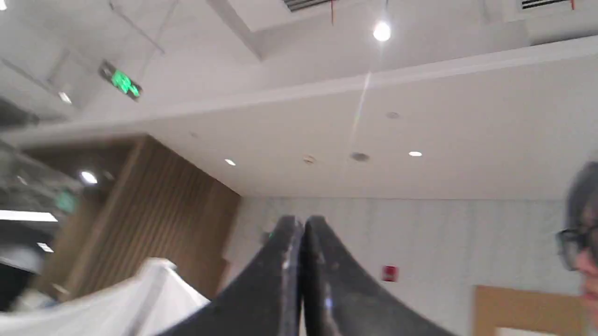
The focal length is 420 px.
direct distance the spot at x=224, y=65–the spot at x=537, y=241 (centimeters)	208
foreground pick, the spot at x=274, y=294 vs the spot at x=224, y=65	spot at x=274, y=294
camera-to-spot at x=158, y=169 distance (centimeters)	287
